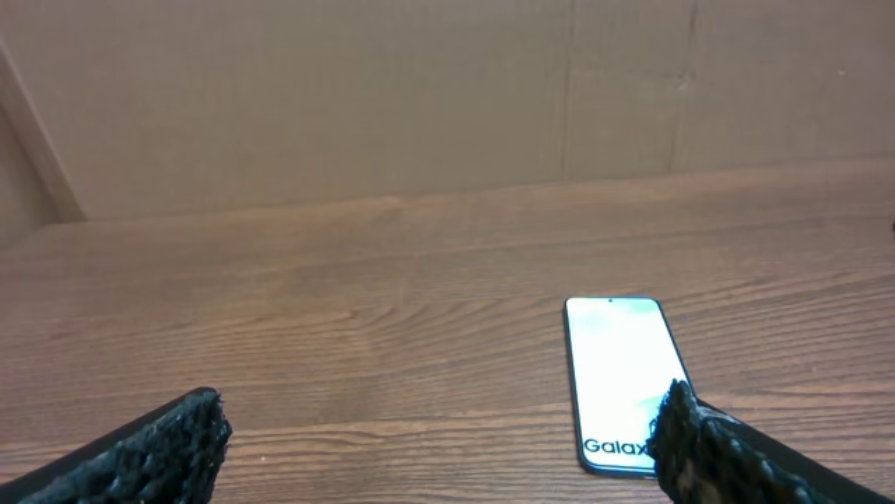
<question>How far left or right of the fingertips is the phone near [625, 364]?</question>
<answer>12.1 centimetres to the right</answer>
<question>How far ahead of the fingertips is the phone near [625, 364], measured along the gripper's pointing direction?</question>
<answer>roughly 17.3 centimetres</answer>
